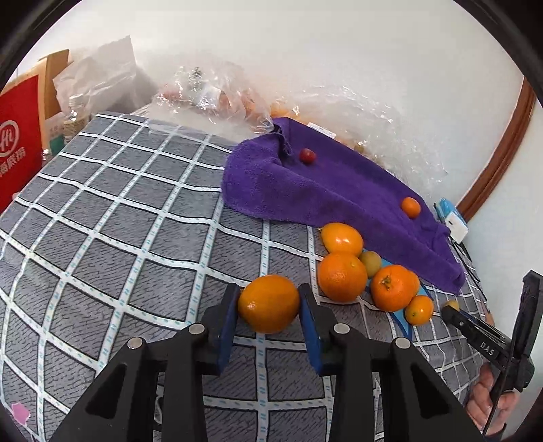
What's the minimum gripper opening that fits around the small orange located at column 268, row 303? Approximately 1.2 inches
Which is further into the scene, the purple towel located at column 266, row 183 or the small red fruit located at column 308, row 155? The small red fruit
